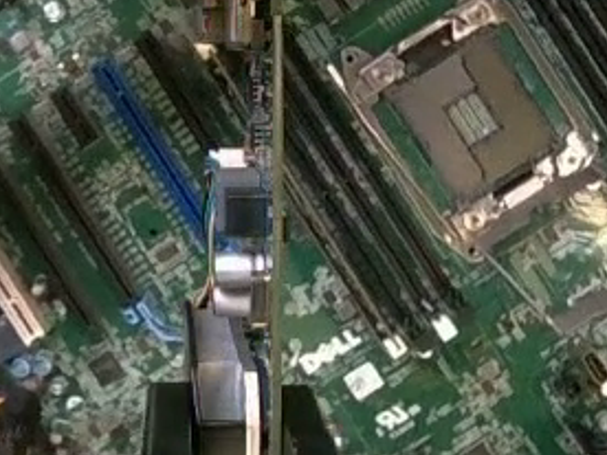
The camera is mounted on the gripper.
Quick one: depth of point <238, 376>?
~0.142 metres
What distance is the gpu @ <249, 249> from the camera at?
~0.146 metres
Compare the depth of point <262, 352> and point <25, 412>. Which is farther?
point <25, 412>
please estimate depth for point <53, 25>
~0.341 metres
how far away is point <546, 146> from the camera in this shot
~0.365 metres
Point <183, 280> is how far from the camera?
~0.356 metres
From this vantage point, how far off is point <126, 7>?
~0.343 metres
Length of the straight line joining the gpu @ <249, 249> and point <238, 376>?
~0.021 metres
